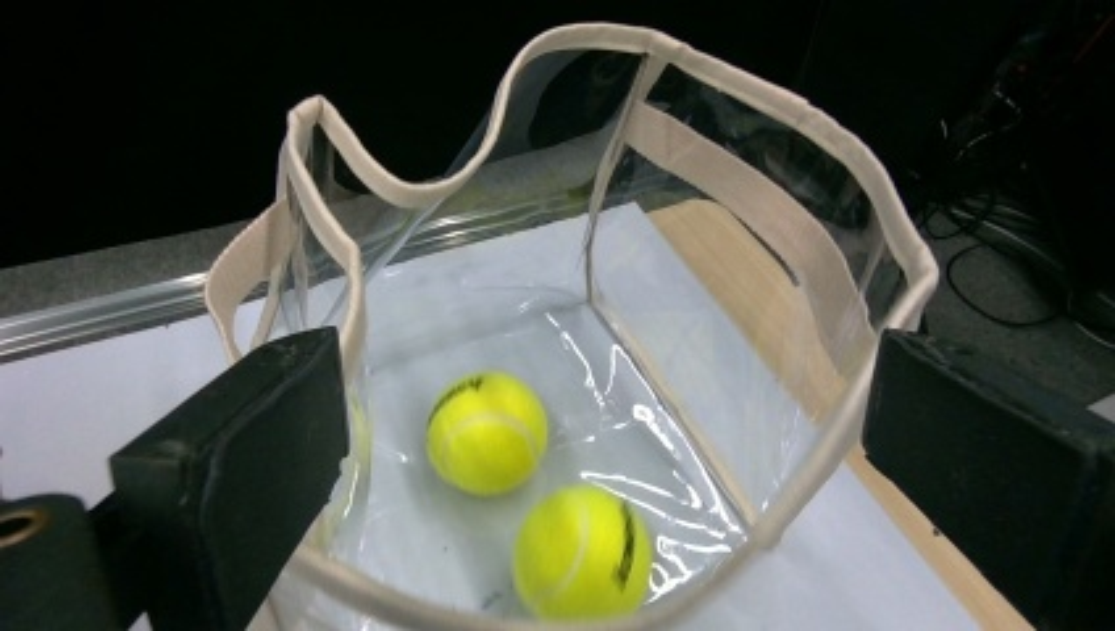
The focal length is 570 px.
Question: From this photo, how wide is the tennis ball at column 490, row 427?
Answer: 6.5 centimeters.

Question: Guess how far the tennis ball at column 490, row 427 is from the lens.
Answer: 30.5 centimeters.

